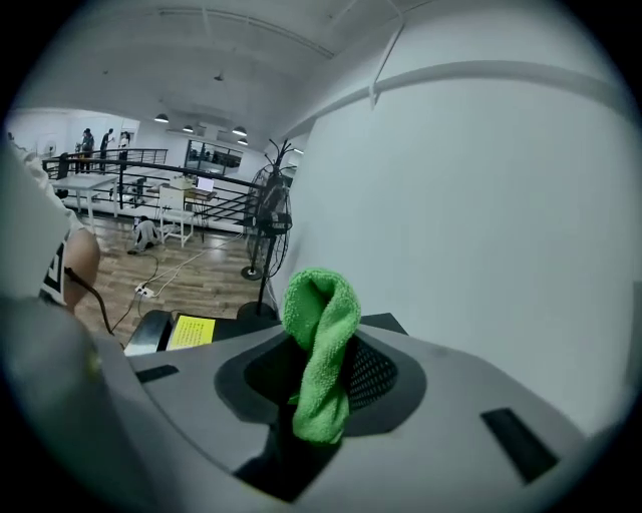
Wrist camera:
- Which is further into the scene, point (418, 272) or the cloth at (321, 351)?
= point (418, 272)
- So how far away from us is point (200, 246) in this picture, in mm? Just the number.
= 2020
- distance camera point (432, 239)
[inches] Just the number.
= 16.9
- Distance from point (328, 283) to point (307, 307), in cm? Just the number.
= 1.9
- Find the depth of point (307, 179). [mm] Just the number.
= 1377
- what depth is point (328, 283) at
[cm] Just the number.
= 8.3
